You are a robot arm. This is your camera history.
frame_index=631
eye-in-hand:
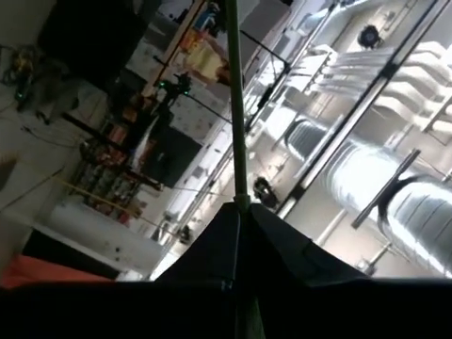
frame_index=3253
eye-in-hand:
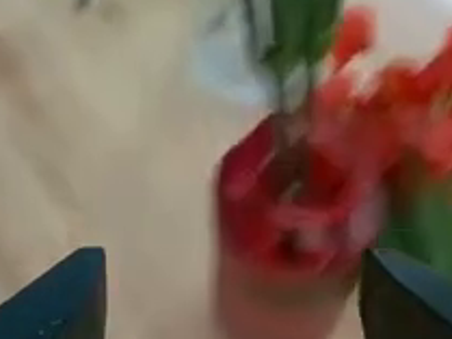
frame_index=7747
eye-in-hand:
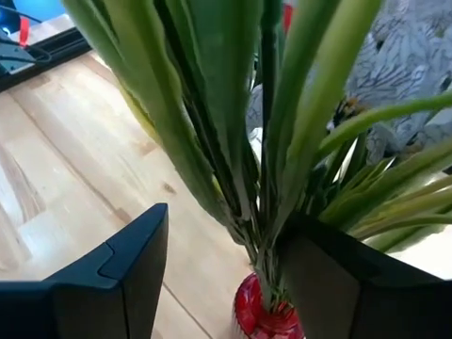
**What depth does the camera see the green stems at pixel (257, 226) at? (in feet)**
Maybe 0.3 ft.

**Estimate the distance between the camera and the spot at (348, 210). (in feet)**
It's about 0.3 ft away.

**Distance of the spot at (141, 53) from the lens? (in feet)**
I'd say 0.2 ft.

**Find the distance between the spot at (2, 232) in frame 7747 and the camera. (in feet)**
I'd say 1.1 ft.

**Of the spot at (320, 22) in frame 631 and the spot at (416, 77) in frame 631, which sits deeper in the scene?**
The spot at (320, 22) in frame 631 is the farther one.

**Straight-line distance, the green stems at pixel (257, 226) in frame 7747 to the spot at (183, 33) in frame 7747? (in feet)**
Just about 0.2 ft.

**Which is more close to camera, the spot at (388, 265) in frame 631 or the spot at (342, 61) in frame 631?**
Closer: the spot at (388, 265) in frame 631

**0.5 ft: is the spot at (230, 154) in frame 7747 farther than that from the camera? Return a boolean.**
False

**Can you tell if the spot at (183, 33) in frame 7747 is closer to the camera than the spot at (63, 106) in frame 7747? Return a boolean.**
True

